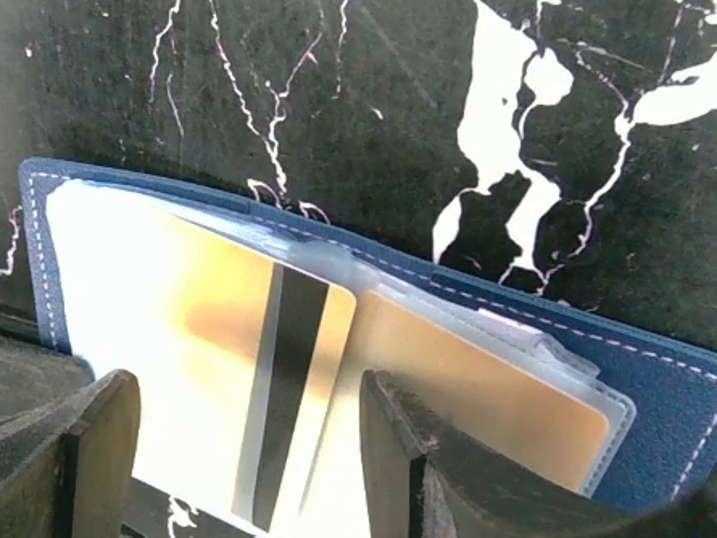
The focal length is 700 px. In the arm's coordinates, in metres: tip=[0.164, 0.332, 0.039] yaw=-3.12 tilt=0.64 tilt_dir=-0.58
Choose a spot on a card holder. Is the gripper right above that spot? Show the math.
Card holder: pixel (685, 385)
Spot straight below the gripper: (276, 357)
Gap right in the picture ≈ 0.078 m
Gap up in the picture ≈ 0.015 m (as if seen from straight overhead; perspective puts the point's pixel below the landing spot)
Picture right, in the arm's axes = (cos(yaw), sin(yaw)) = (cos(-3.12), sin(-3.12)) = (-1.000, -0.022)
Picture up, in the arm's axes = (-sin(yaw), cos(yaw)) = (0.022, -1.000)
Move = gap right * picture right + gap up * picture up = 0.078 * (-1.000, -0.022) + 0.015 * (0.022, -1.000) = (-0.078, -0.017) m
Goal = tip + move = (0.164, 0.332) + (-0.078, -0.017) = (0.086, 0.315) m
Length of the move = sqrt((-0.078)^2 + (-0.017)^2) = 0.080 m
Lined up (within 0.02 m)? 0.080 >= 0.02, so no
